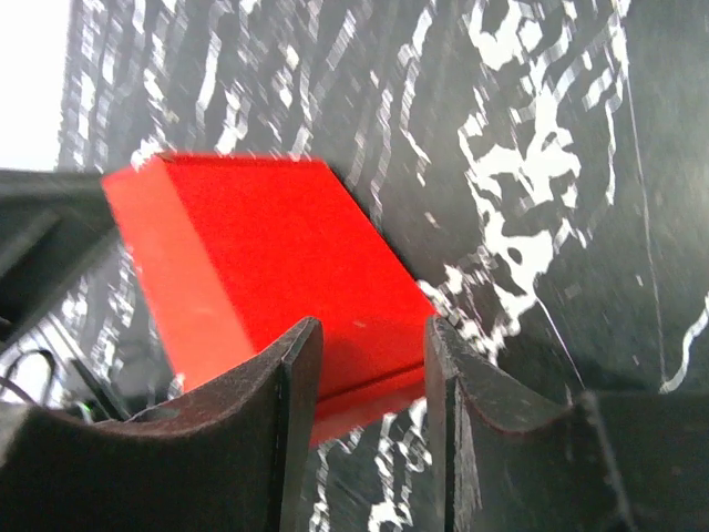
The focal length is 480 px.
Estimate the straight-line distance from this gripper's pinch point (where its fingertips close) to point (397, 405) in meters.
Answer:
0.037

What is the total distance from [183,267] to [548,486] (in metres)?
0.154

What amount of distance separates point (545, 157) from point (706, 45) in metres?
0.056

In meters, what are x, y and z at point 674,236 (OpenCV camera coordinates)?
(0.098, -0.009, 0.139)

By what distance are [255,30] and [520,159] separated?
20.6 cm

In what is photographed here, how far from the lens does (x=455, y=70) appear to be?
0.197m

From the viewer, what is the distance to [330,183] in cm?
23.5

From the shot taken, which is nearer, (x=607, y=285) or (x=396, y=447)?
(x=607, y=285)

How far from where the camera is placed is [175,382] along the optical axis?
14.56 inches

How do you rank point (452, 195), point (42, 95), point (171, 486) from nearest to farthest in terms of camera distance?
point (171, 486) < point (452, 195) < point (42, 95)

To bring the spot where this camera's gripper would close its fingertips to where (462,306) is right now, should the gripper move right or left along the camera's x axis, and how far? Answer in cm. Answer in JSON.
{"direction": "right", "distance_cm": 3.9}

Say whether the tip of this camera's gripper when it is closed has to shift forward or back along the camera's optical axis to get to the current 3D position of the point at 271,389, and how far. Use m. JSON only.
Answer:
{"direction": "back", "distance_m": 0.057}

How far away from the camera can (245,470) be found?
0.240 feet

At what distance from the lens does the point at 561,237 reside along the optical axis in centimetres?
16.4

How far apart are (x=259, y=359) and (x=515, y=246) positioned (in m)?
0.111

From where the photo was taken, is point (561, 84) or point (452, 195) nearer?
point (561, 84)

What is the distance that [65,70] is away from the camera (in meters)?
0.571

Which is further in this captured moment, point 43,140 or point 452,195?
point 43,140

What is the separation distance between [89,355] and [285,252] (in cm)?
40.9

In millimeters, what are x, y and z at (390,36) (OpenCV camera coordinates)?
(17, -107, 223)

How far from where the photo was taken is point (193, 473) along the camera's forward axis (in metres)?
0.055

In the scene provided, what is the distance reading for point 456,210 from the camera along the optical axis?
19.5 cm

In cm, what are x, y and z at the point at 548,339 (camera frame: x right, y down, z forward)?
(7.0, 2.6, 16.6)

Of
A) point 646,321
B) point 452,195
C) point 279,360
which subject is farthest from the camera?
point 452,195

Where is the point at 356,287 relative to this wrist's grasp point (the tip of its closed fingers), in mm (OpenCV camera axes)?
(-4, -11, 39)

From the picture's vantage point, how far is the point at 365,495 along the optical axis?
0.228 meters

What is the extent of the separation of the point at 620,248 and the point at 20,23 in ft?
2.201
